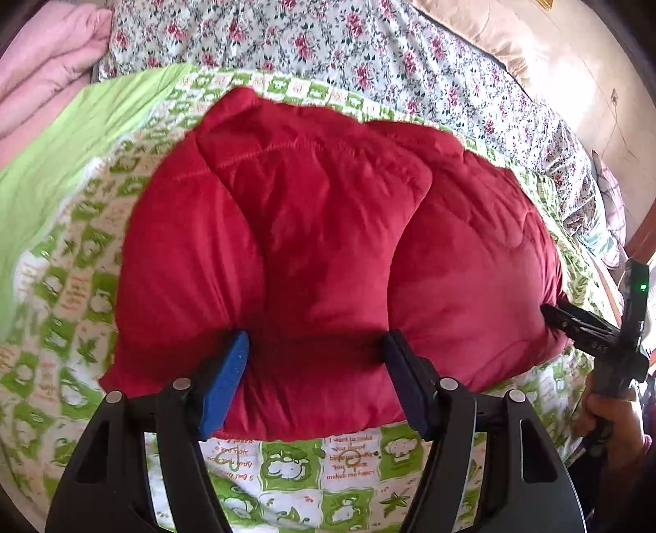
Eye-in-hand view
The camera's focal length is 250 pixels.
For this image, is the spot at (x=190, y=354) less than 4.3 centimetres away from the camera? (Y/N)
N
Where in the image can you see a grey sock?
not in the image
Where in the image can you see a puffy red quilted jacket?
(x=328, y=254)
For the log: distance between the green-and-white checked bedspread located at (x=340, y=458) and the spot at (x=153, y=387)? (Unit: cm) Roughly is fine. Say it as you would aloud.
thirteen centimetres
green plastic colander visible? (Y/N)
N
